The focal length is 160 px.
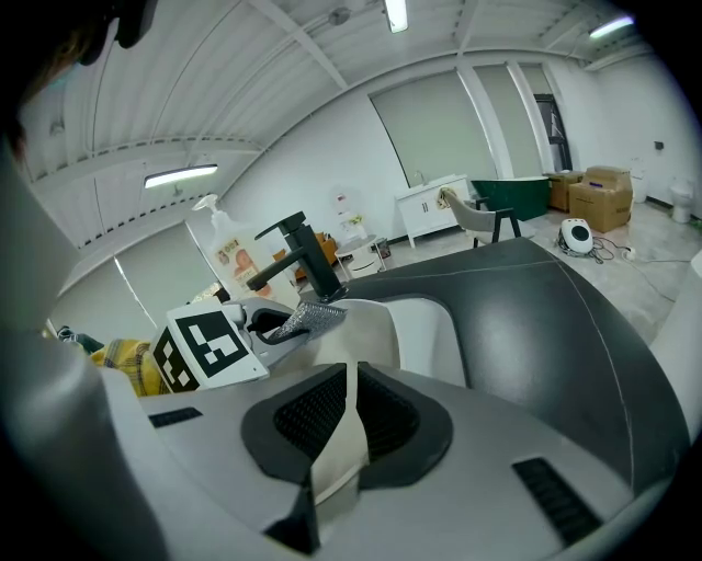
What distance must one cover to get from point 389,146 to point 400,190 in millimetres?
706

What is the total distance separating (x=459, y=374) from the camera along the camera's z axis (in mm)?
123

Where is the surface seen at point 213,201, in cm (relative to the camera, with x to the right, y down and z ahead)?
(-28.3, -16.6, 26.1)

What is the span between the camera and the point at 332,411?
83 mm

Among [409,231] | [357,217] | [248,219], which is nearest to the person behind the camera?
[357,217]

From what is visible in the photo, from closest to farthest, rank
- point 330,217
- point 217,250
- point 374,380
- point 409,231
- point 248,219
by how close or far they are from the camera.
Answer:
point 374,380 → point 217,250 → point 409,231 → point 330,217 → point 248,219

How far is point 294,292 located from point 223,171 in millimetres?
3922

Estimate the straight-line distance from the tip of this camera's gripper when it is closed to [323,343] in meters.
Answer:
0.204

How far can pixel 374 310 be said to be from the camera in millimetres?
227

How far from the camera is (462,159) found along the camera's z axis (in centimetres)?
189.1

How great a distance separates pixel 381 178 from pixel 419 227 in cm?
98.8

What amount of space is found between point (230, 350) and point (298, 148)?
3.355 m

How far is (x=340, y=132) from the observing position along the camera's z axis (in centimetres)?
210.4

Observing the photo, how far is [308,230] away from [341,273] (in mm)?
2339

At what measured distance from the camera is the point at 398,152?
2.114 m

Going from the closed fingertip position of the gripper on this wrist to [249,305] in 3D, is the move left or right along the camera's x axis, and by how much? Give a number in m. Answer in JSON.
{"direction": "left", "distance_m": 0.132}

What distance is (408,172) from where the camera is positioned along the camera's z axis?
222.2 centimetres

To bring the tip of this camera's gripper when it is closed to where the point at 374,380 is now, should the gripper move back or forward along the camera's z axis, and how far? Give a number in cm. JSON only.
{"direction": "back", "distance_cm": 2.6}

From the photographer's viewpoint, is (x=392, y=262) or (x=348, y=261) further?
(x=348, y=261)

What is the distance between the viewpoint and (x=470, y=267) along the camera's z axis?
231 mm

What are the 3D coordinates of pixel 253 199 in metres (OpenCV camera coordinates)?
(-2.061, -1.730, 2.990)

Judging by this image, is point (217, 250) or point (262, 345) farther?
point (217, 250)

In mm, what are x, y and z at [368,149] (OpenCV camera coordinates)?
(250, -2051, 2161)

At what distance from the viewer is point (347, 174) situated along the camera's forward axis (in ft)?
7.923

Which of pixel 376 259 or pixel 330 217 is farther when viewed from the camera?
pixel 330 217

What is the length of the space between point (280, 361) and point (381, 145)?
295.0cm

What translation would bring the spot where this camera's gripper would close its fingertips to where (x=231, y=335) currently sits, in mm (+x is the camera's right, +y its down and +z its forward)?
(-105, -2, 25)
